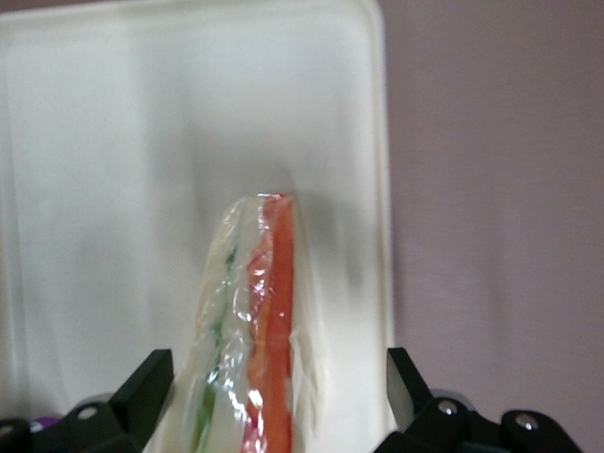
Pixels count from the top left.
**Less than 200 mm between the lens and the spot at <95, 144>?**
no

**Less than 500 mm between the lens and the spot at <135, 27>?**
yes

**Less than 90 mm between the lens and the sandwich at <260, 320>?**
no

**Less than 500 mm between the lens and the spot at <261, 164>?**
yes

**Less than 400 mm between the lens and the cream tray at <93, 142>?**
yes

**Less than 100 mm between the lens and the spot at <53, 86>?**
no

